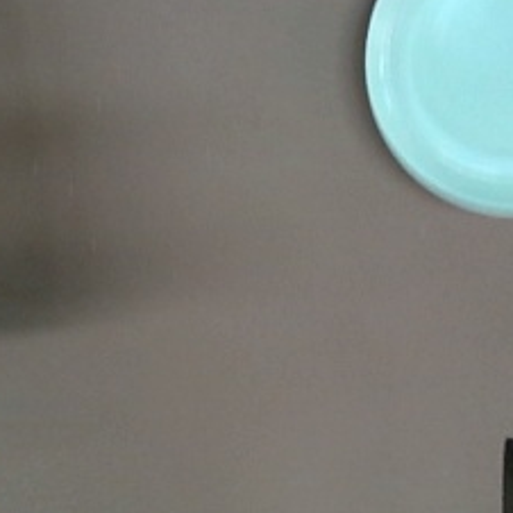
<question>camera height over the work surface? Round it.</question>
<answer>0.57 metres</answer>
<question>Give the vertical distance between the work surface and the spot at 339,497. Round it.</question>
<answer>0.00 metres</answer>
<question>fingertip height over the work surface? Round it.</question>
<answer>0.42 metres</answer>
